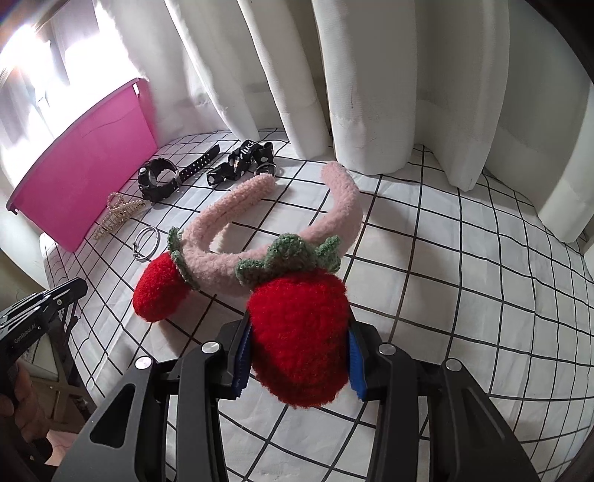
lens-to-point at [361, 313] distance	0.156 m.
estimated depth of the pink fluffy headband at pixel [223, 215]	0.198 m.
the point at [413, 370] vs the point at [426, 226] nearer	The point at [413, 370].
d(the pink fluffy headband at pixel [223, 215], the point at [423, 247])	0.180 m.
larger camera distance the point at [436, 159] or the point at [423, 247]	The point at [436, 159].
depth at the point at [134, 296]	0.143 m.
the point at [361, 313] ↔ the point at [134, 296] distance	0.174 m.
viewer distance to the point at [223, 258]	0.128 m.
